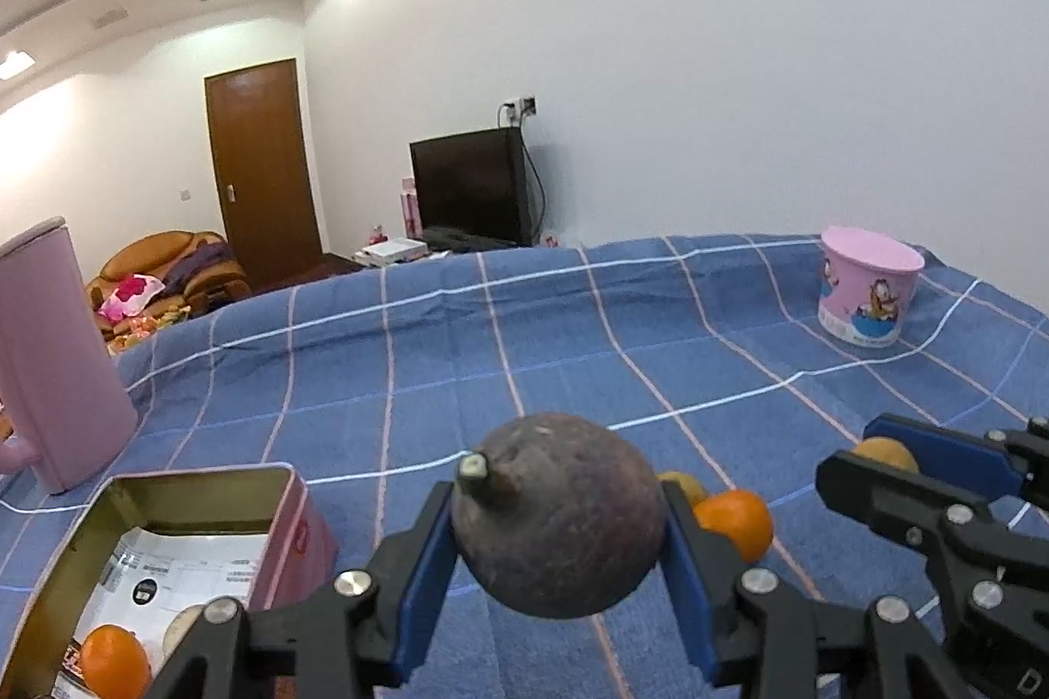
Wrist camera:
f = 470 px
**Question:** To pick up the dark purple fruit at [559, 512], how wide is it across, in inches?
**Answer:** 1.8

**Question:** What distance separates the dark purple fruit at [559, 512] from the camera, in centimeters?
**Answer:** 8.6

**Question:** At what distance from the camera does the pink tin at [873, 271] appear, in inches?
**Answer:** 12.3

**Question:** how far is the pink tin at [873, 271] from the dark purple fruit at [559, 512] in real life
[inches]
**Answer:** 14.2

